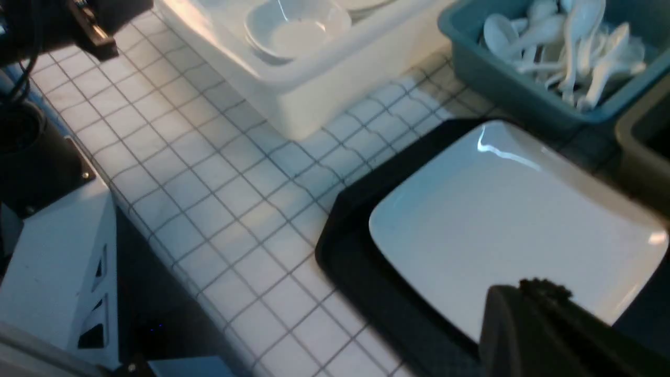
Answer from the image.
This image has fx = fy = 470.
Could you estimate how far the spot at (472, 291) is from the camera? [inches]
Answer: Approximately 19.0 in
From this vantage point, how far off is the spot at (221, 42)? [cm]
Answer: Approximately 47.7 cm
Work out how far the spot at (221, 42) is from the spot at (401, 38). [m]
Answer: Approximately 0.212 m
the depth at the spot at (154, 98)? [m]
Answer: Approximately 0.622 m
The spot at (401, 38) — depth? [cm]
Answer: Approximately 56.3 cm
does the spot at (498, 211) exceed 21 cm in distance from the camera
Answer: Yes
